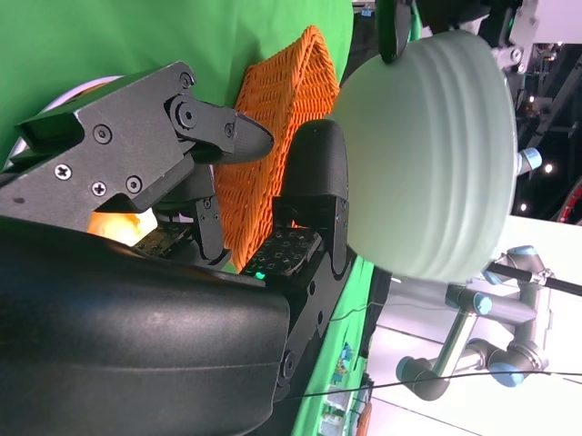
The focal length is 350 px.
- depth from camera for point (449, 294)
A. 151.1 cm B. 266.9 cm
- A
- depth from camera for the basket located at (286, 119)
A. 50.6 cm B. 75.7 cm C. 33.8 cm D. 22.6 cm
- C
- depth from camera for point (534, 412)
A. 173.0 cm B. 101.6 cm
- A
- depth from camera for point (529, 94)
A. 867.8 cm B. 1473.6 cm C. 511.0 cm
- C
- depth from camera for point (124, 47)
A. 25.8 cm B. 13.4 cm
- A
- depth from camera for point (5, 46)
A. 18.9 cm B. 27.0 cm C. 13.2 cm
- A
